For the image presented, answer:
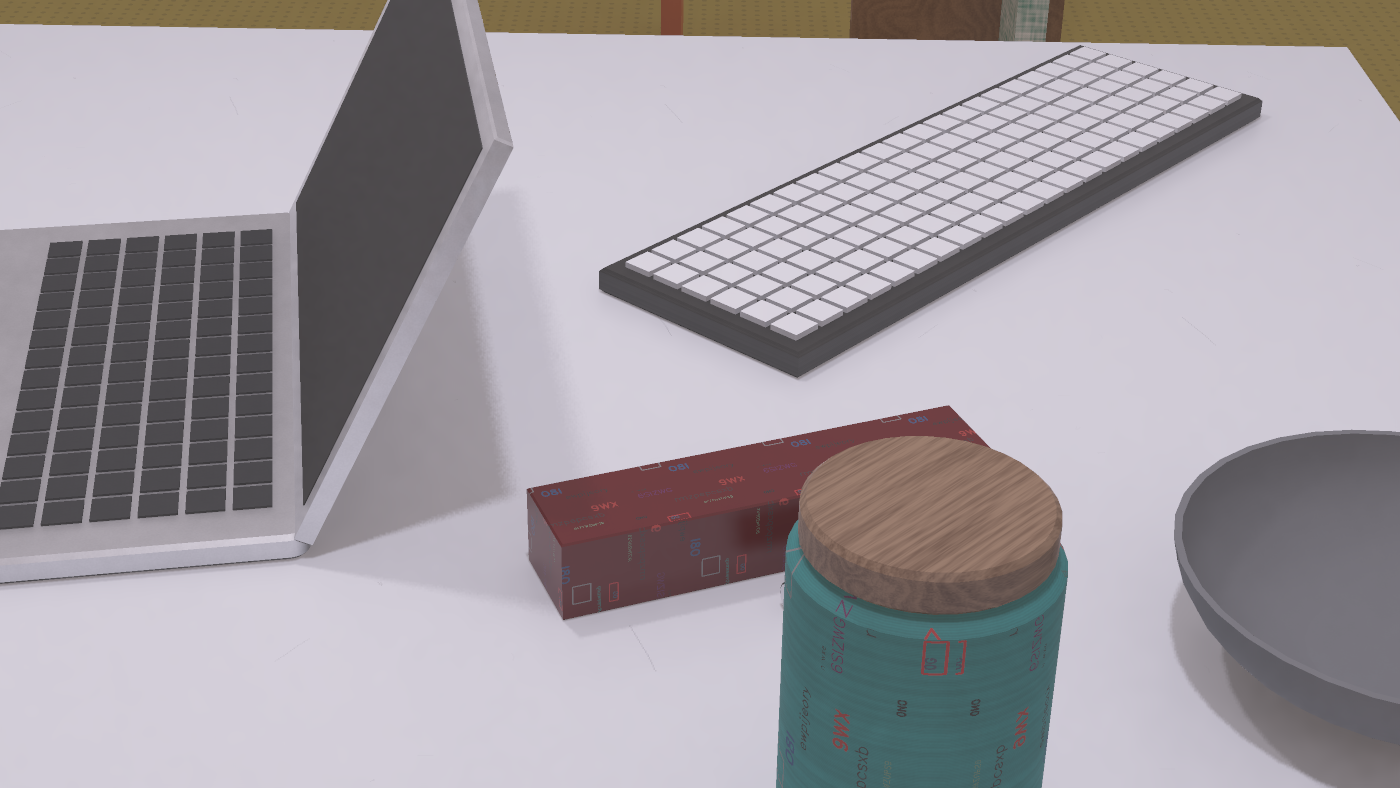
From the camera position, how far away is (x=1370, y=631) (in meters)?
0.813

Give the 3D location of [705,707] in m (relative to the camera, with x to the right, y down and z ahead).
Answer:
(0.002, 0.115, 0.774)

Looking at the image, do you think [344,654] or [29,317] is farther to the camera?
[29,317]

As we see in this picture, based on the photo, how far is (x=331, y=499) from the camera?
0.840 metres

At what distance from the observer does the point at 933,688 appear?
0.620 meters

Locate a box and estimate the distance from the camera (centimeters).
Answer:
(690, 516), 81.9 centimeters

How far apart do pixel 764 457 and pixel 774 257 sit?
22.4 centimetres

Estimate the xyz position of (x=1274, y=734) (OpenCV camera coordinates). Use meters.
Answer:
(0.209, 0.124, 0.765)

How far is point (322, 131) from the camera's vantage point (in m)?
1.229

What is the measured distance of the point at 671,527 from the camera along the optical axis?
0.816 metres

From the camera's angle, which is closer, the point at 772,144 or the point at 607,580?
the point at 607,580

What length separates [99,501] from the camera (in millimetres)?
864

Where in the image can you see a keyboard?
(924, 207)

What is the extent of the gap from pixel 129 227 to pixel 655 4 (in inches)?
105.64

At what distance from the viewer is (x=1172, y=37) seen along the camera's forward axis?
11.773 ft

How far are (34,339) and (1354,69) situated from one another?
829 millimetres

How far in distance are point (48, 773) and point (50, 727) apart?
0.085 ft

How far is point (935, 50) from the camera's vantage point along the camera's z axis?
4.450ft

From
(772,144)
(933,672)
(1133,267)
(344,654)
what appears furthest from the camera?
(772,144)
